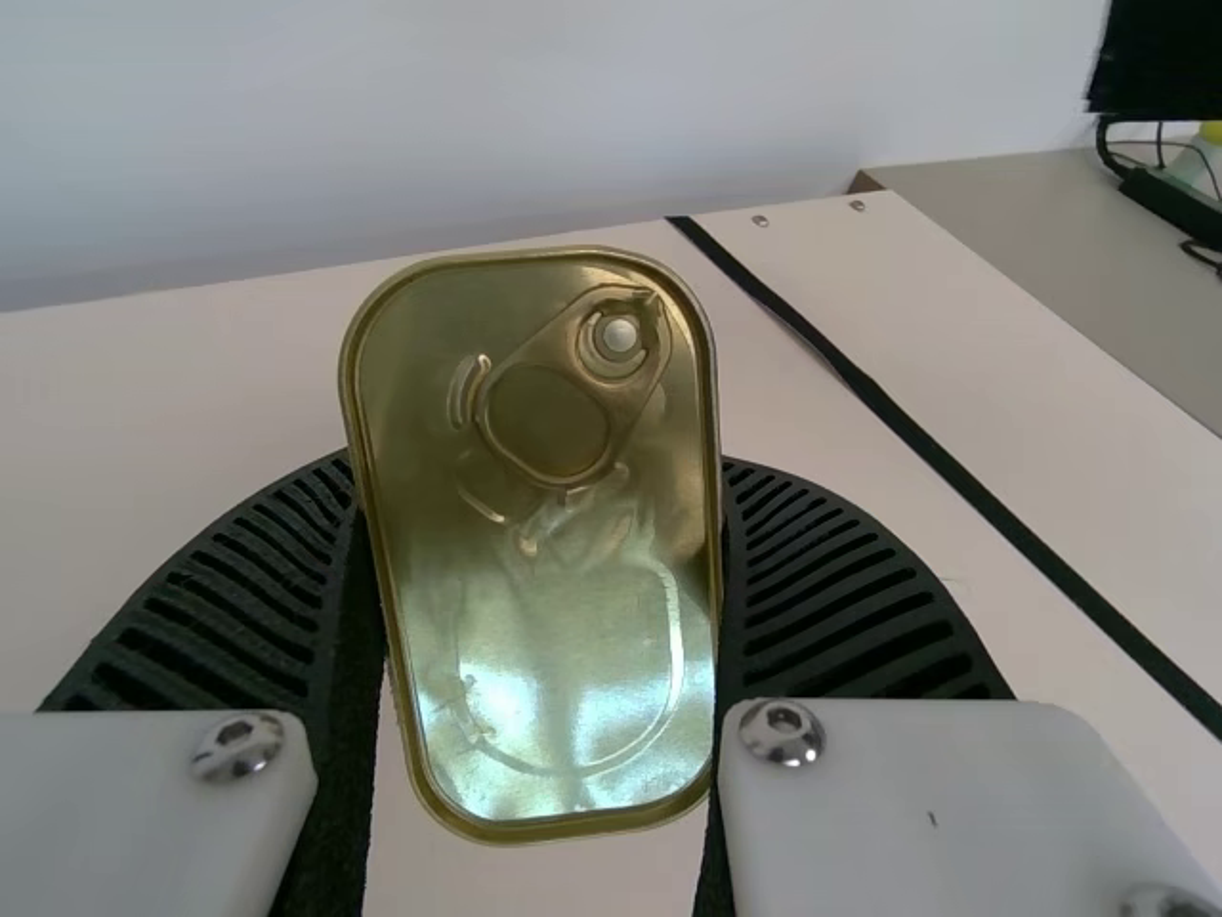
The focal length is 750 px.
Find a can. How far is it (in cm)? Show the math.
Location: (527, 392)
Edges: (516, 253), (570, 835)
Apparent size = √((570 - 516)² + (835 - 253)²) = 584 px
Actual size ≈ 8.6 cm
Distance = focal length × actual size / apparent size = 750 × 8.6 / 584 = 11.0 cm
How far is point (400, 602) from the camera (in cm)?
10.8
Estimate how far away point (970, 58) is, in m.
0.755
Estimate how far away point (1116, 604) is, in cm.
41.7
